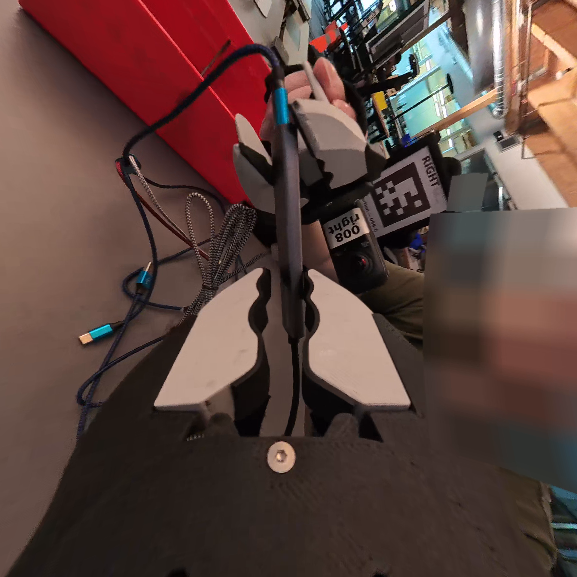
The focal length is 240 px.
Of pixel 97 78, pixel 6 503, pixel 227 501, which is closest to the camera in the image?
pixel 227 501

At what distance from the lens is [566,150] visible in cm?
493.0

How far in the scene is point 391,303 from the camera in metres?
0.465

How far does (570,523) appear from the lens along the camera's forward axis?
393.1cm

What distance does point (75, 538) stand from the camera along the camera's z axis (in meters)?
0.040

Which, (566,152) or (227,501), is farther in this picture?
(566,152)

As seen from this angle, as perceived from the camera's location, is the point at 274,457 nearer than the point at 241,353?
Yes

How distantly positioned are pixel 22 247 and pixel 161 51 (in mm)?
217

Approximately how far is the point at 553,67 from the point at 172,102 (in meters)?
7.809

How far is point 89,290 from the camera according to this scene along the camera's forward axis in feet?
0.684

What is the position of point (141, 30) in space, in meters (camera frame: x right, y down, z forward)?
(-0.134, -0.235, 0.221)

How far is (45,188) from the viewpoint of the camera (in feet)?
0.667

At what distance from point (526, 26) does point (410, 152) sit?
6.589m

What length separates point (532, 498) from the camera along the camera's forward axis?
0.301 m

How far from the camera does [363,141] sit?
0.428ft

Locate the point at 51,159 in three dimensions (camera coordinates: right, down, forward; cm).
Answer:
(-20.7, -11.3, 21.2)

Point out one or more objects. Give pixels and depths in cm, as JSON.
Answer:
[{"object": "slim dark grey hub", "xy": [287, 203], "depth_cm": 11.8}, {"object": "red box", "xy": [140, 62], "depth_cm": 24.3}, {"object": "blue usb-c plug", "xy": [281, 106], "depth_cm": 10.9}, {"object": "grey table", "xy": [47, 218], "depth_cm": 19.9}]

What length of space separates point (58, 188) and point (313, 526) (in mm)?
294
